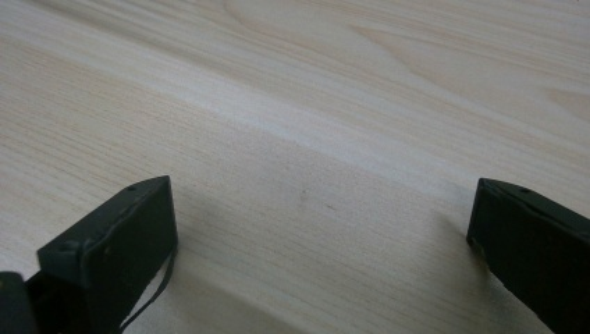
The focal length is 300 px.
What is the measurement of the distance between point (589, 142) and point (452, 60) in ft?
0.199

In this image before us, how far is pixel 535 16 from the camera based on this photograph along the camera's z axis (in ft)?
0.488

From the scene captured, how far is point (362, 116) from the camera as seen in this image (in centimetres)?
12.2

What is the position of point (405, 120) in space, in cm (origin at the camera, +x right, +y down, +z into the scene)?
(4.5, -1.9, 12.1)

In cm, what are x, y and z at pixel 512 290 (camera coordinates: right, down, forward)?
(5.3, 3.0, 7.2)

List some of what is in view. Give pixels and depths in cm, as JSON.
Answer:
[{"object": "pale wood grain", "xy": [313, 139], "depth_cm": 11.7}]

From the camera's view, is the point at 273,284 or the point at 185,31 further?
the point at 185,31

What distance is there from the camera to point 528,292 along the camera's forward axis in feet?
0.223

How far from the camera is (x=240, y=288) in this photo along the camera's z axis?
94mm

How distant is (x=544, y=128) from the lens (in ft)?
0.392

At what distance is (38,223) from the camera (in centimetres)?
10.3

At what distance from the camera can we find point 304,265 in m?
0.097

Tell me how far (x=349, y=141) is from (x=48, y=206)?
0.111m

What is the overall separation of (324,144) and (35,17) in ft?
0.515

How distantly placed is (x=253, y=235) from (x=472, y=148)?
8.8 cm

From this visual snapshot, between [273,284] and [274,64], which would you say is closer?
[273,284]

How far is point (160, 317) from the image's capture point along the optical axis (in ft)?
0.296

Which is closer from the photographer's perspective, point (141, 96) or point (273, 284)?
point (273, 284)
